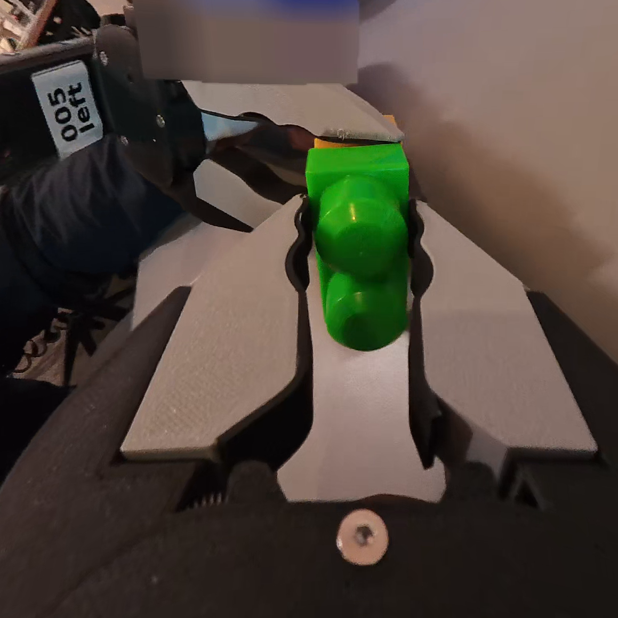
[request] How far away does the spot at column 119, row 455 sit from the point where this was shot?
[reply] 7.0 centimeters
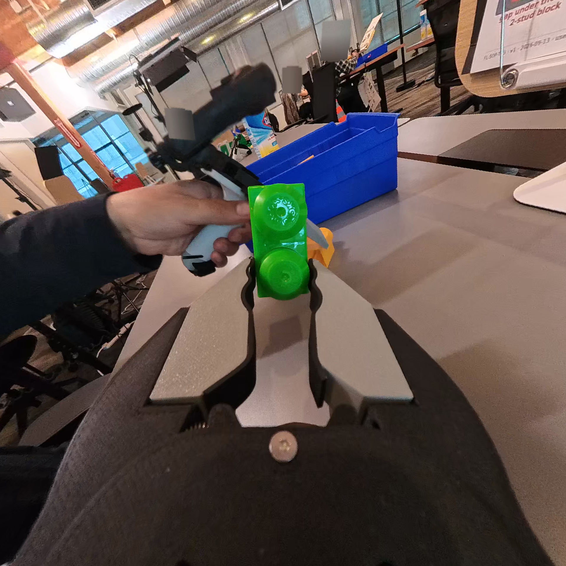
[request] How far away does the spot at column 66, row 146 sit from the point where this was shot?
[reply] 460.2 centimeters
